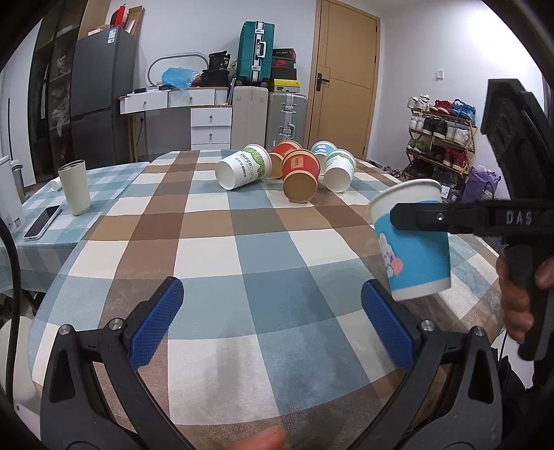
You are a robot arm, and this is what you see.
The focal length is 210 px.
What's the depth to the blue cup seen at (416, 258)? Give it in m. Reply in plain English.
The camera is 0.13 m from the blue cup seen at (416, 258).
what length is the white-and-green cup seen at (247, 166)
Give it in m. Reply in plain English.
I'd say 0.10 m.
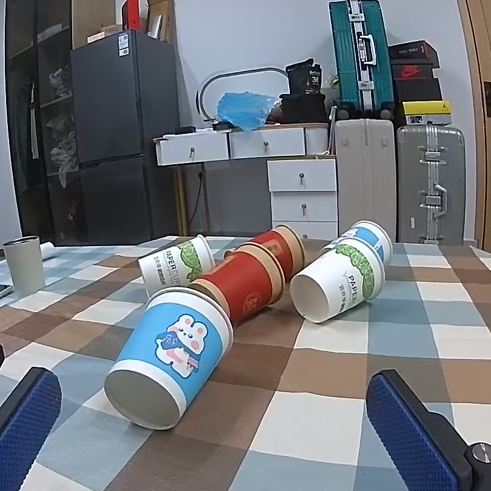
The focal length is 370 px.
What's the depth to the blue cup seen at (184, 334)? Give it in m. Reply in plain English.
The camera is 0.24 m from the blue cup seen at (184, 334).
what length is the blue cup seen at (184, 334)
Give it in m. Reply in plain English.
I'd say 0.10 m.
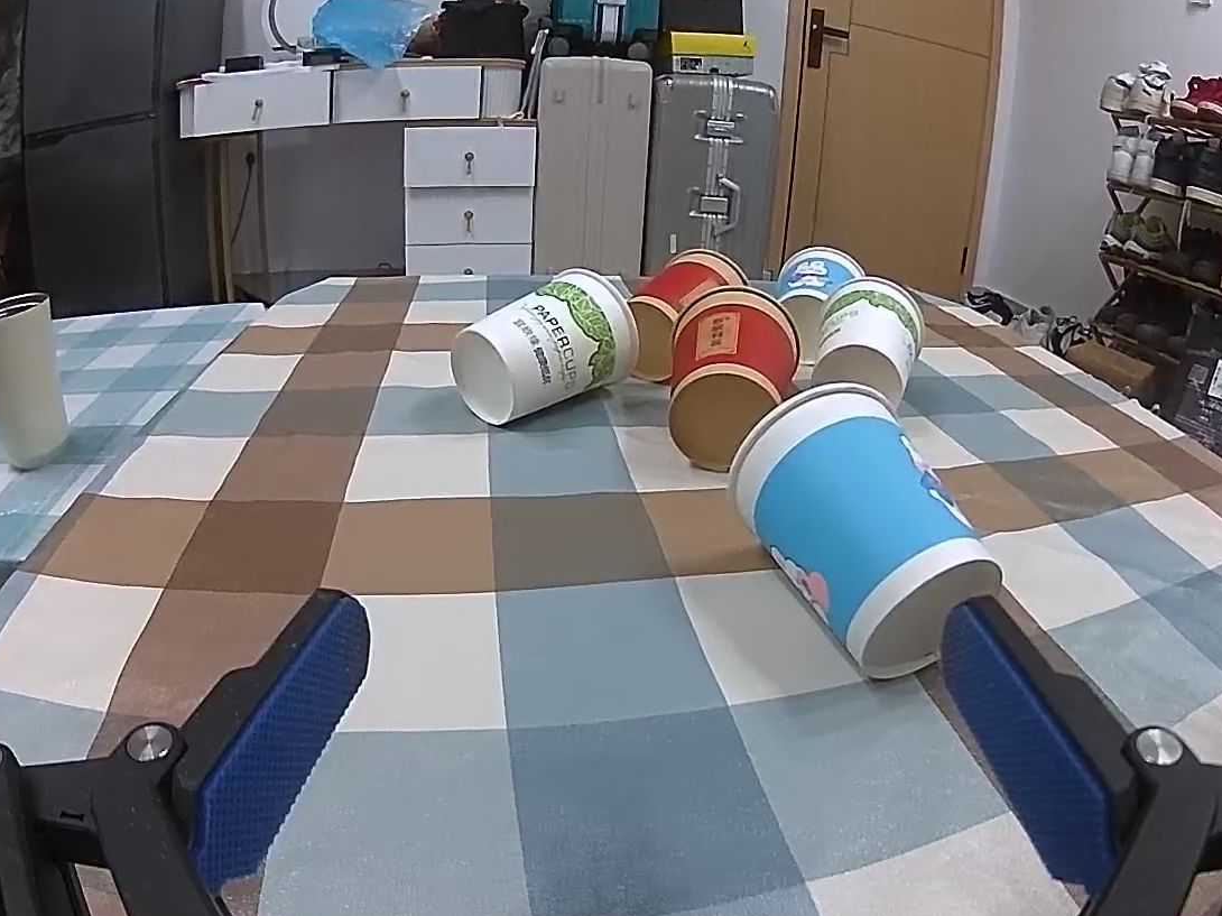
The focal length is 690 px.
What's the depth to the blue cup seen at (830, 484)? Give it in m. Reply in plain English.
The camera is 0.21 m from the blue cup seen at (830, 484).
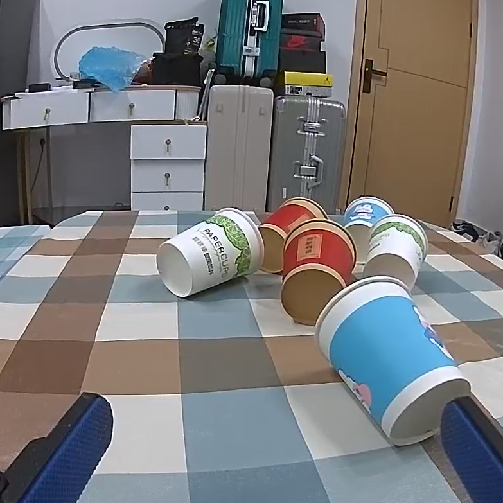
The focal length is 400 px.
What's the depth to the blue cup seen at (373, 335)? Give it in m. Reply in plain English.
The camera is 0.21 m from the blue cup seen at (373, 335).
